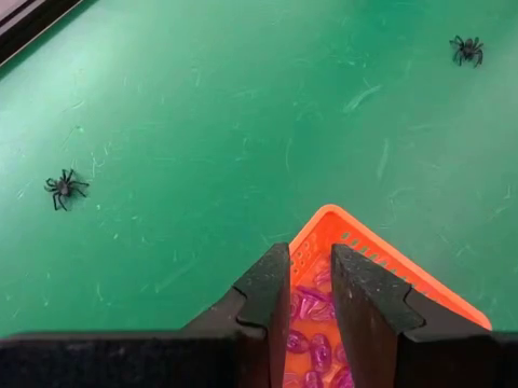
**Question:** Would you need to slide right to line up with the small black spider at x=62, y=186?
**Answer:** no

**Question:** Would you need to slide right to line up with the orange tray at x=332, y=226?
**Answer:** yes

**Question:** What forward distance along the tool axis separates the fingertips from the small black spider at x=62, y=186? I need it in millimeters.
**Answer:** 163

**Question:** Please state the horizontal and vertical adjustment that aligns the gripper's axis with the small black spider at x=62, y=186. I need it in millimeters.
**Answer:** left 183 / down 31

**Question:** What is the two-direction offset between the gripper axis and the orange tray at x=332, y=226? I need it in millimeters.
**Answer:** right 22 / down 35

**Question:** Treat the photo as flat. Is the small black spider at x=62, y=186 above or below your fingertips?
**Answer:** above

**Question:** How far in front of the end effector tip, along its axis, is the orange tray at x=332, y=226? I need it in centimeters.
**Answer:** 9.9

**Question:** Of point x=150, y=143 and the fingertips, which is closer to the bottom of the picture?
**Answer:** the fingertips

